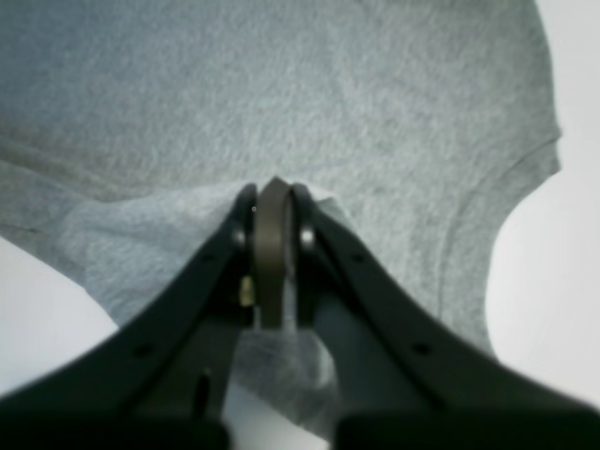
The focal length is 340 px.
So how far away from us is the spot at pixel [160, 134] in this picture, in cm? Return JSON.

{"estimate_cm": 25.1}

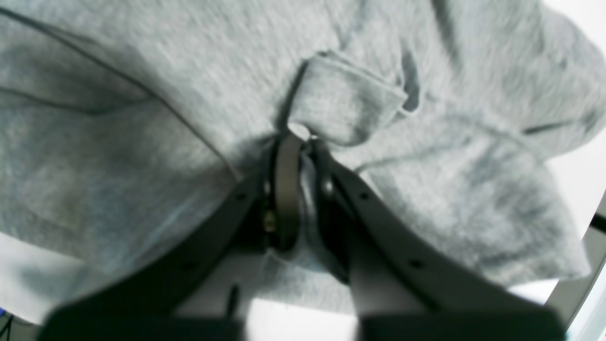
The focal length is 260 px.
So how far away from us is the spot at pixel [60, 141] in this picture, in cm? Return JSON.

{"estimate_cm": 9.6}

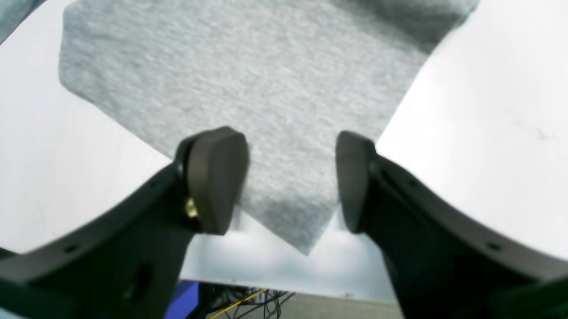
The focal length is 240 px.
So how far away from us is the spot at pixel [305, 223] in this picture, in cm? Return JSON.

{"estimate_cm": 12.5}

